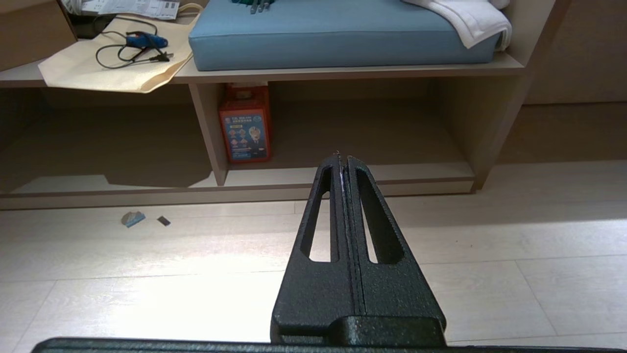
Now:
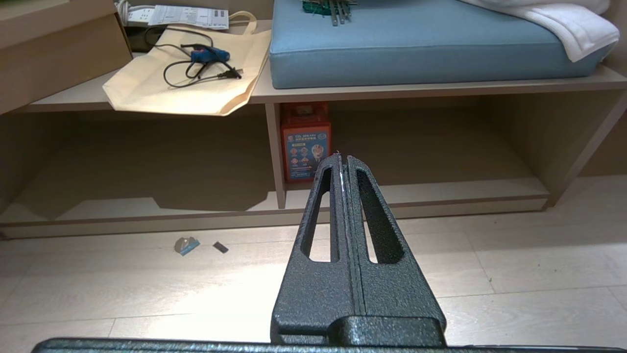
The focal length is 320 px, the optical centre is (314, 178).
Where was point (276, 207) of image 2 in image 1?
[215, 184]
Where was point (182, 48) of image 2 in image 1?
[126, 35]
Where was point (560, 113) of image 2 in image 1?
[481, 100]
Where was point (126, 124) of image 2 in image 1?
[90, 110]
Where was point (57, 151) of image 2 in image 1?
[22, 133]
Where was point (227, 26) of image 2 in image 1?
[174, 17]
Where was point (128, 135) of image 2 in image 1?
[91, 120]
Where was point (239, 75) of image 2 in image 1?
[167, 59]
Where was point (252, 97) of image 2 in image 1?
[174, 77]
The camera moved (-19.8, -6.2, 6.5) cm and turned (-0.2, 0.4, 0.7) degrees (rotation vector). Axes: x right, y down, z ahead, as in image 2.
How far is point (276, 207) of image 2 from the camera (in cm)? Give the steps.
In image 1: (215, 184)
Lens distortion: small
Corrected for the turn = (215, 184) rotated by (0.2, -0.4, -0.7) degrees = (213, 184)
Disparity in x = 213 - 276 = -63 px
Pixels from centre = 213 - 314 = -101 px
Depth = (focal length · move right - pixels from centre · move ahead) / disparity = (320 · (-19.8) - (-101) · 6.5) / (-63) = (-6336 - (-656.5)) / (-63) = -5679.5 / (-63) = 90.2 cm
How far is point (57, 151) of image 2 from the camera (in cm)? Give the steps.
In image 1: (22, 133)
Lens distortion: small
Corrected for the turn = (22, 133) rotated by (0.2, -0.4, -0.7) degrees = (17, 135)
Disparity in x = 17 - 57 = -40 px
Pixels from centre = 17 - 314 = -297 px
Depth = (focal length · move right - pixels from centre · move ahead) / disparity = (320 · (-19.8) - (-297) · 6.5) / (-40) = (-6336 - (-1930.5)) / (-40) = -4405.5 / (-40) = 110.1 cm
